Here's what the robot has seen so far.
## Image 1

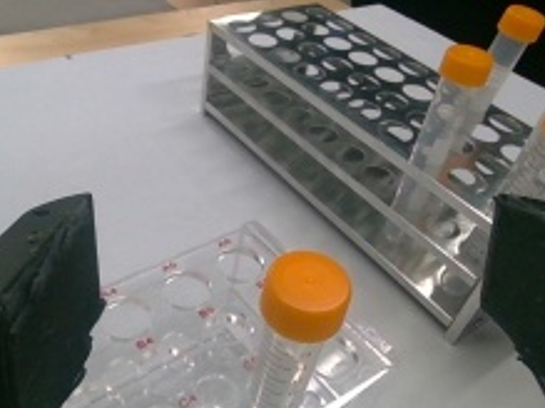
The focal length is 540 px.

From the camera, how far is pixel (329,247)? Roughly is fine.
about 0.32 m
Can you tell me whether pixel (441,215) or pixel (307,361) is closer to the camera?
pixel (307,361)
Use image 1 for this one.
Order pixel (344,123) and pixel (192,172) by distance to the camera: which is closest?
pixel (344,123)
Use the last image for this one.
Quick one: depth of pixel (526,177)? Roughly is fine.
about 0.24 m
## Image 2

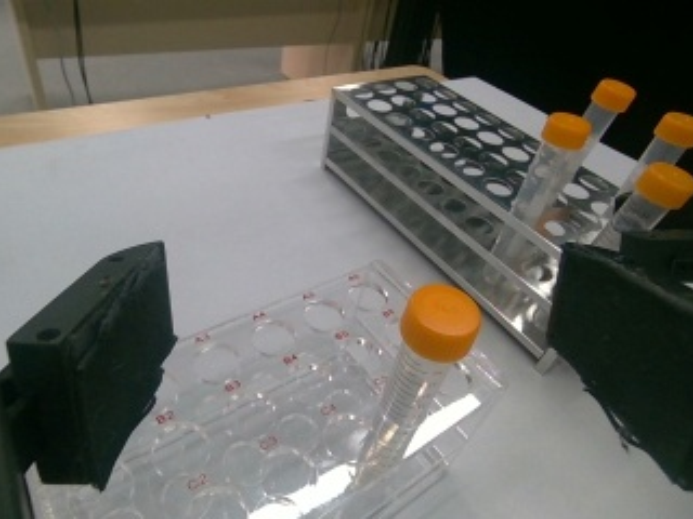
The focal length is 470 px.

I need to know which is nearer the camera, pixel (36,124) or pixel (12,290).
pixel (12,290)
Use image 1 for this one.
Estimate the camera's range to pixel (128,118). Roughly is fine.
about 0.39 m
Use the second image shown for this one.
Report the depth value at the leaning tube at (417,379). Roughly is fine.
about 0.14 m
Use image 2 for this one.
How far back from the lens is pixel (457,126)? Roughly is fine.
about 0.35 m
